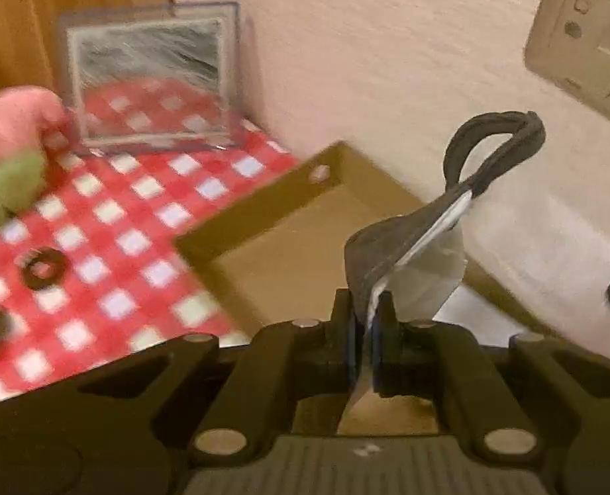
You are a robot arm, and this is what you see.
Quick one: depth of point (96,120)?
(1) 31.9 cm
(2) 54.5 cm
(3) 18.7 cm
(2)
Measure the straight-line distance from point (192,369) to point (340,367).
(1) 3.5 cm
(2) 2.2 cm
(1)
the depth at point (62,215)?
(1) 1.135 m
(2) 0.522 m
(2)
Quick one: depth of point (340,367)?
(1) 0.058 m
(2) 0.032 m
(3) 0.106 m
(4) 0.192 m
(3)
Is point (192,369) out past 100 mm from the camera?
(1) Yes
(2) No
(2)
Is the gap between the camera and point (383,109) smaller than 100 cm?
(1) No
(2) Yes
(2)
